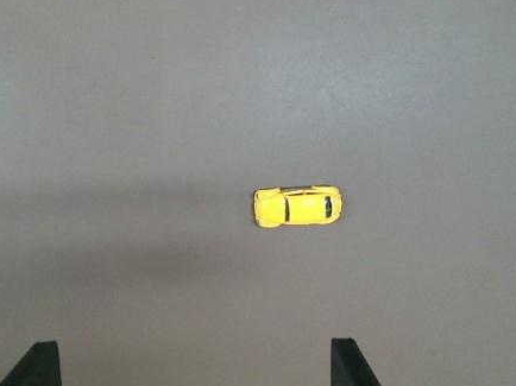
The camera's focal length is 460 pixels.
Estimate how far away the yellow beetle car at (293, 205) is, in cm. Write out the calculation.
Actual size ≈ 10.6 cm
Edge pixels: (255, 208), (341, 203)
Size in the image = √((341 - 255)² + (208 - 203)²) = 86 px
Distance = focal length · actual size / size in the image = 460 · 10.6 / 86 = 56.7 cm
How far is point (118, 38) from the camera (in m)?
0.57
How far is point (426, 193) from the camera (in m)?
0.57
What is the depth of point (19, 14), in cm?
57.1
